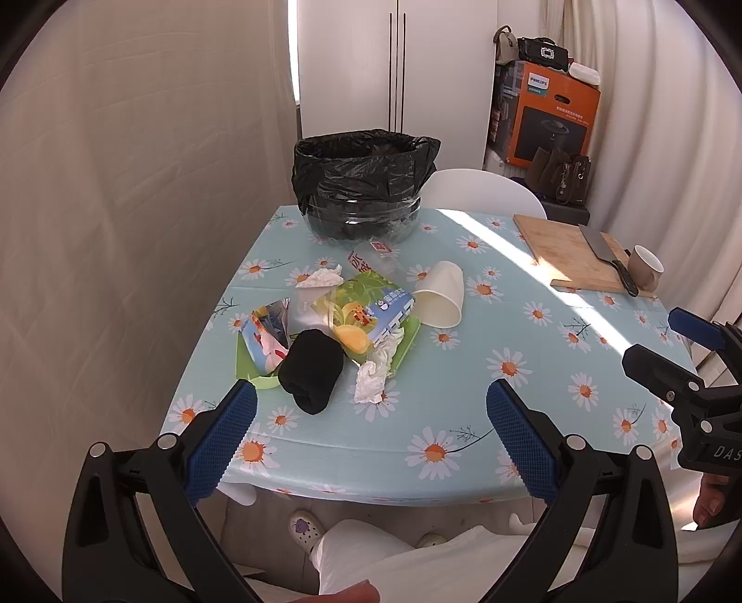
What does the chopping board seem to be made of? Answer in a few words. Light brown wood
How long is the white paper cup located at x=440, y=295 in reality? Measure in cm. Tell me briefly. Approximately 10.0 cm.
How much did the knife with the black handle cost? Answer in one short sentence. I can't tell the knife's price from the photo.
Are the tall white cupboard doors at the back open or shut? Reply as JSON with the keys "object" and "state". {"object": "cupboard doors", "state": "shut"}
Could you figure out which of the black bag located at x=364, y=186 and the colourful snack packet located at x=367, y=309 is farther away? Tell me briefly. The black bag, by depth.
